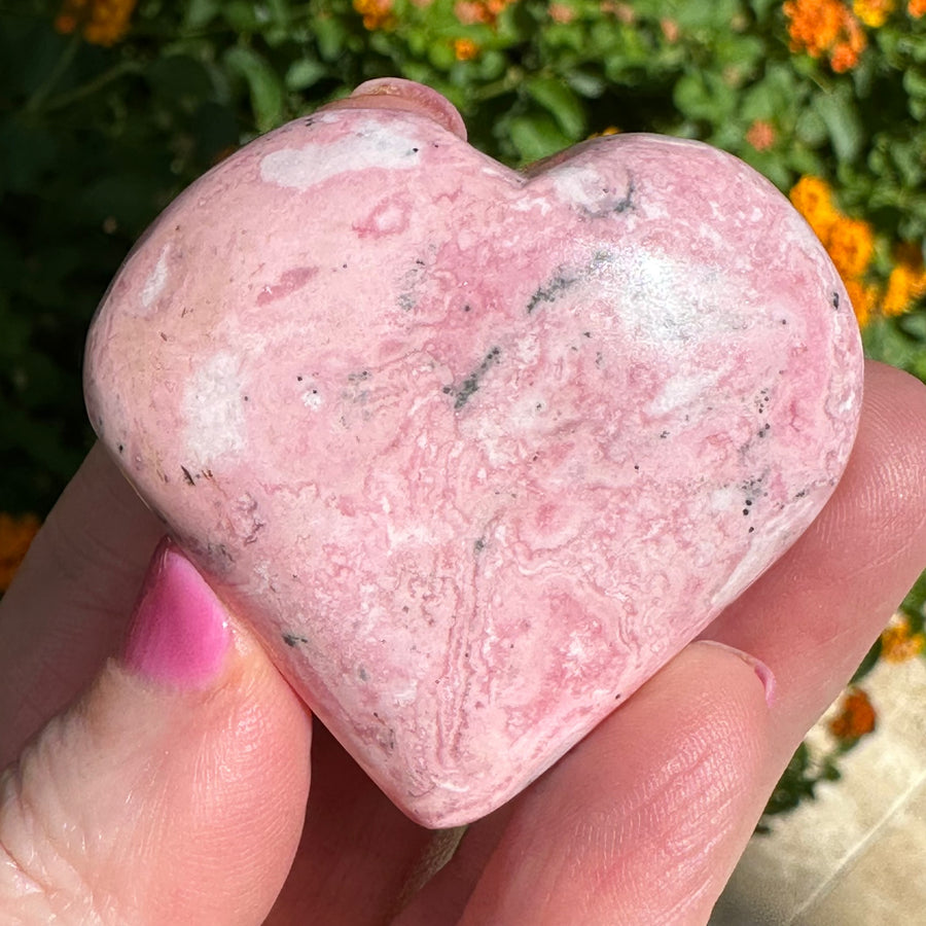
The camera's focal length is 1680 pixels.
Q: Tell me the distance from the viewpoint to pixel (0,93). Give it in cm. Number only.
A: 19.1
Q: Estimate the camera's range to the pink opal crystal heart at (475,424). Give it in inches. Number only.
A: 5.4
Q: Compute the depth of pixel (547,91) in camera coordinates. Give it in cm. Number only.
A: 18.9
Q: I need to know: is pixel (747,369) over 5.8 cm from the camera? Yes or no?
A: yes
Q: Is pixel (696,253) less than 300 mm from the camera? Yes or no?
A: yes
